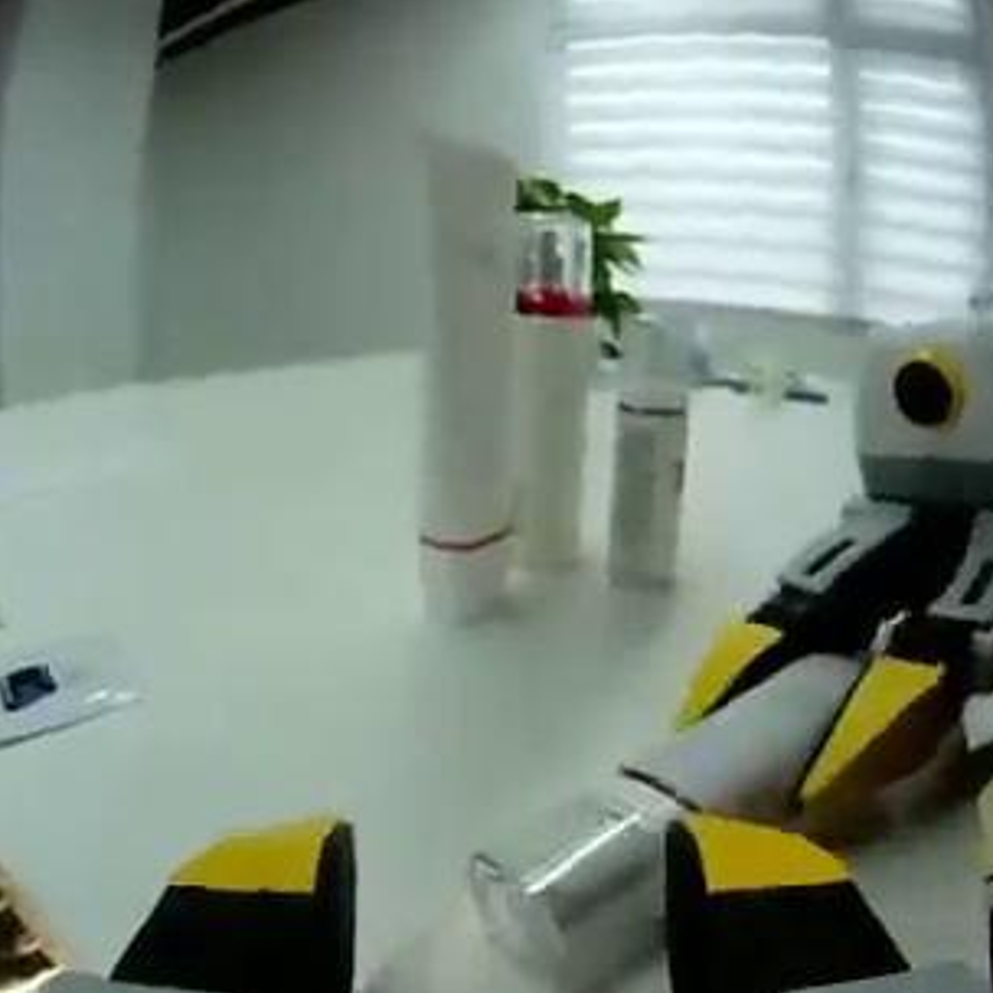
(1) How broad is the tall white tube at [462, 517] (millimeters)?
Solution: 33 millimetres
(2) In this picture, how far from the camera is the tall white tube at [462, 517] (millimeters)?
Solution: 268 millimetres
